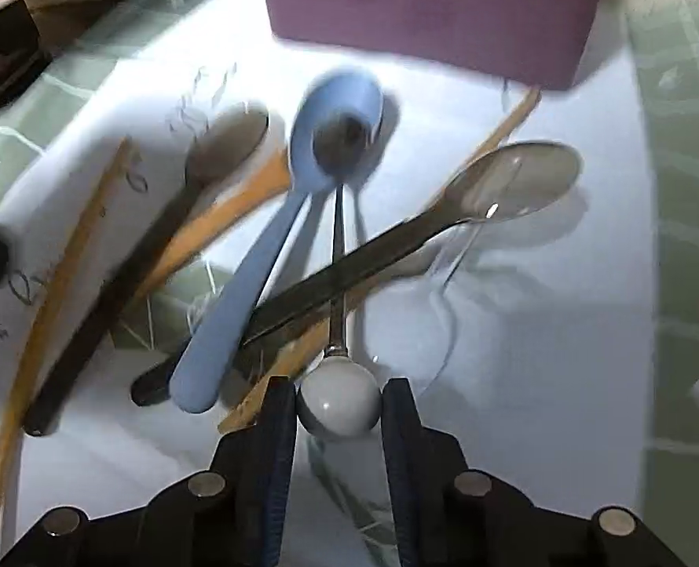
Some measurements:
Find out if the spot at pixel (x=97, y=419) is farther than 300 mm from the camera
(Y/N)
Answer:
N
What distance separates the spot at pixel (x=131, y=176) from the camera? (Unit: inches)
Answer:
about 8.0 in
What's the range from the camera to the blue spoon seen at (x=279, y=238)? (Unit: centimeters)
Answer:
about 16.6 cm
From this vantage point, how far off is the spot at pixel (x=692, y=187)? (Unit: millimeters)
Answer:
about 180 mm
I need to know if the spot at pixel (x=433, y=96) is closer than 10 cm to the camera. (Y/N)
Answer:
N
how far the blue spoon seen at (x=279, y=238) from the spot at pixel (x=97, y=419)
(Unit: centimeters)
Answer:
about 8.8 cm
